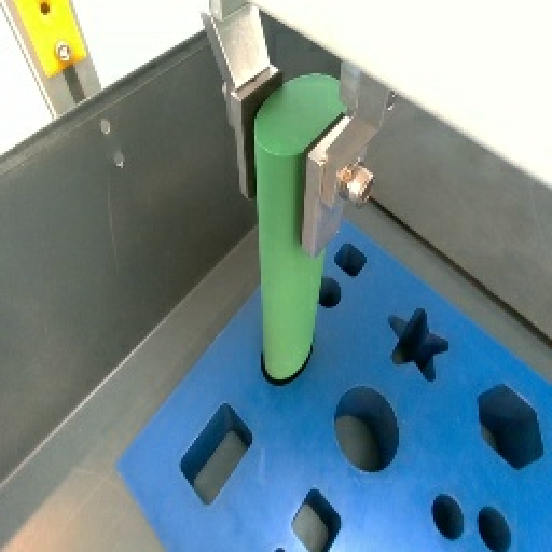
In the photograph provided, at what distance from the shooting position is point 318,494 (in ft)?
0.708

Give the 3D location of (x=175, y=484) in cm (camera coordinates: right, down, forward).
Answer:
(-5.9, 9.8, 20.9)

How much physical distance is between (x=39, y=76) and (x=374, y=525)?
1.056 ft

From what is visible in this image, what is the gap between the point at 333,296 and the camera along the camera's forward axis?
0.953 feet

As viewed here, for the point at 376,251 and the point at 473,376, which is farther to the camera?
the point at 376,251

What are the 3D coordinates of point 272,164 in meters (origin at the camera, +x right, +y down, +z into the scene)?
(0.001, -0.029, 0.116)

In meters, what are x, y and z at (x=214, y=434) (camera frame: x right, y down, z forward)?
(-0.041, 0.088, 0.247)

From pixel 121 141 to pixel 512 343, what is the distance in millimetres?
361

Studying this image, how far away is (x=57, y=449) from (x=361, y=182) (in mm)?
283

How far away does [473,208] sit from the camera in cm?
32.8

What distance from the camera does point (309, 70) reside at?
1.112 feet

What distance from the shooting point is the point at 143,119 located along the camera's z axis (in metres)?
0.251

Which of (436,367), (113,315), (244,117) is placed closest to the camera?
(244,117)

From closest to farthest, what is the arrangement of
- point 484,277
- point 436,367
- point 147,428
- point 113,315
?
point 147,428, point 436,367, point 113,315, point 484,277

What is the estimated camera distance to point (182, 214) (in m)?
0.299

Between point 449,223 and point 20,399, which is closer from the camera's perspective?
point 20,399

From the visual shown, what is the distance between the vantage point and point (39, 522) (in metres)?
0.243

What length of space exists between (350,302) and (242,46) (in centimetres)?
18.3

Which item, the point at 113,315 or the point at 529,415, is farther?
the point at 113,315

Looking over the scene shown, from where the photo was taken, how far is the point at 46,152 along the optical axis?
0.213 meters

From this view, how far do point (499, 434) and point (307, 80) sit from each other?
26.4cm

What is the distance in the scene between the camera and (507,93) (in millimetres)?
60

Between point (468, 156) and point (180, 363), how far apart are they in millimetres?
313
